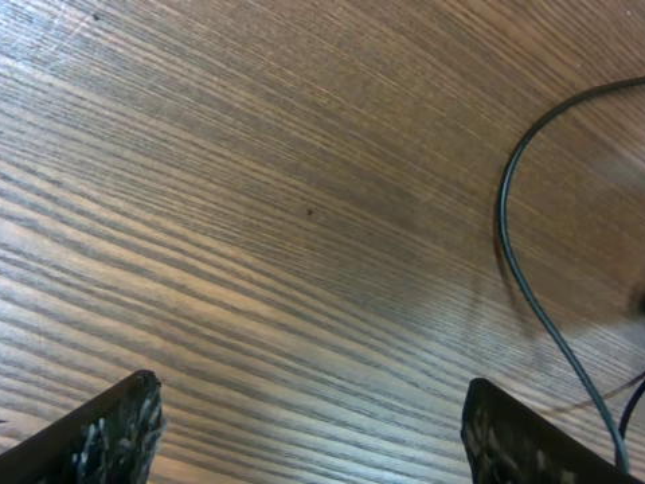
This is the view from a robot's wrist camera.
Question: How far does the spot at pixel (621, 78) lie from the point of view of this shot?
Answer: 20.3 cm or so.

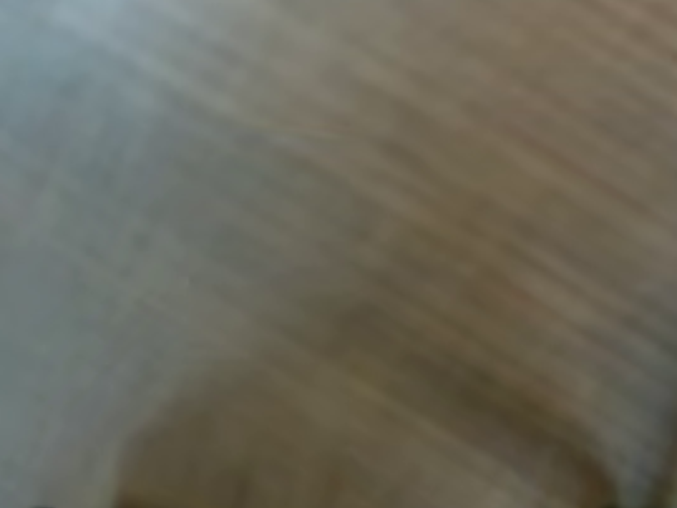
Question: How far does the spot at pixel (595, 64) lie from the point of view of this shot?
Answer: 8.9 cm or so.

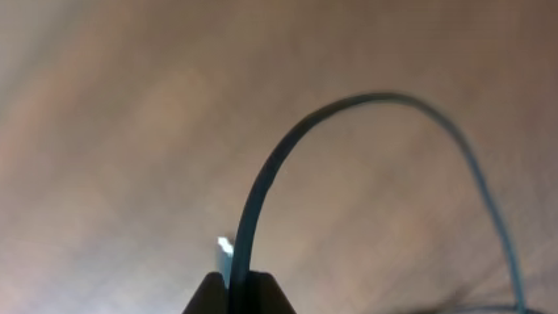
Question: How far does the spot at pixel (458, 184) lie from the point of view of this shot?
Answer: 27.5 cm or so.

